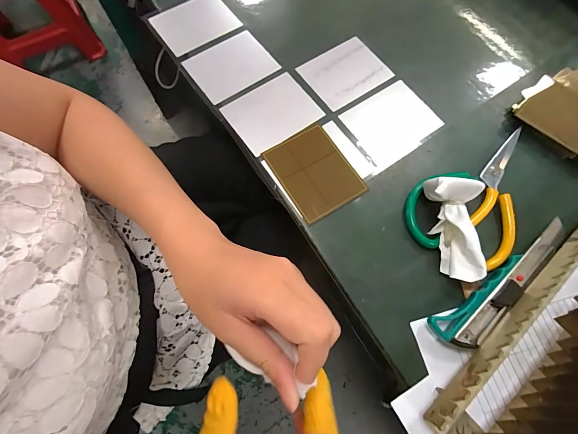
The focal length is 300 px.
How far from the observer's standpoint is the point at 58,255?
0.215m

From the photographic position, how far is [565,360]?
22.4 centimetres

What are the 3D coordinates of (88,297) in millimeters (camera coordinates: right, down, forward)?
(-153, 61, 234)

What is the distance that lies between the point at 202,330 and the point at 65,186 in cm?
24.2

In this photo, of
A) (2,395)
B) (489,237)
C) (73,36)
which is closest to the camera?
(2,395)

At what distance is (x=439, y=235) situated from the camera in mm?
302

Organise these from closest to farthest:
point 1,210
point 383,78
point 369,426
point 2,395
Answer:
point 2,395 → point 1,210 → point 383,78 → point 369,426

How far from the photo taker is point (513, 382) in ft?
0.872

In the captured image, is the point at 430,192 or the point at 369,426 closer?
the point at 430,192

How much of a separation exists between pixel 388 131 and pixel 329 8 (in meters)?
0.249

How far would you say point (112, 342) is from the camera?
0.233 metres

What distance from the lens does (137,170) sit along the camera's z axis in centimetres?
26.0

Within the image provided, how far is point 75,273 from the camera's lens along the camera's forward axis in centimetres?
21.9

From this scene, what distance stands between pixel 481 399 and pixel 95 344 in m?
0.315

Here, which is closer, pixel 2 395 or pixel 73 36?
pixel 2 395

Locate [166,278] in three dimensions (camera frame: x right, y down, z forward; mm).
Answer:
(-139, 69, 347)

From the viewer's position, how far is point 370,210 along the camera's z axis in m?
0.320

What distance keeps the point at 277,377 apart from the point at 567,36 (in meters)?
0.573

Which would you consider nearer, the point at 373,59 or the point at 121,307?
the point at 121,307

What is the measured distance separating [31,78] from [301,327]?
0.303 m

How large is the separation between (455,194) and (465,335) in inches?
4.99

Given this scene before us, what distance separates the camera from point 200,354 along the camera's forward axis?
394mm

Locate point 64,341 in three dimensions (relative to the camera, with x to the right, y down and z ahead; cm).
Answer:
(-14.5, 8.0, 19.9)
